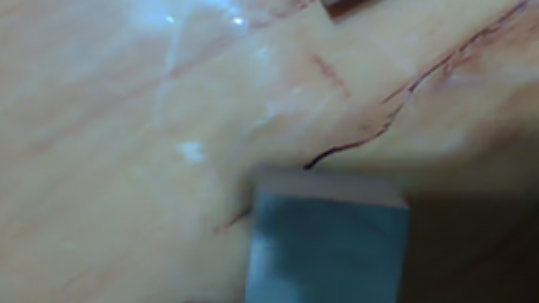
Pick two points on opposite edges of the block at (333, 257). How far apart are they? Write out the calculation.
True span ≈ 4.9 cm
Opposite edges: (252, 250), (402, 264)
Span in pixels = √((402 − 252)² + (264 − 250)²) = 151 px
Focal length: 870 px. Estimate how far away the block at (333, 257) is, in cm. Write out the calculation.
Distance from the camera = focal length × true span / span in pixels = 870 × 4.9 / 151 = 28.2 cm
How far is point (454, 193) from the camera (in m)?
0.33
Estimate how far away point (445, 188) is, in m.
0.33
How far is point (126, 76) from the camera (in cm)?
32.6
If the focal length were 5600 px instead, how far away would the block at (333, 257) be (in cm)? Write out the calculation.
Distance from the camera = focal length × true span / span in pixels = 5600 × 4.9 / 151 = 181.7 cm
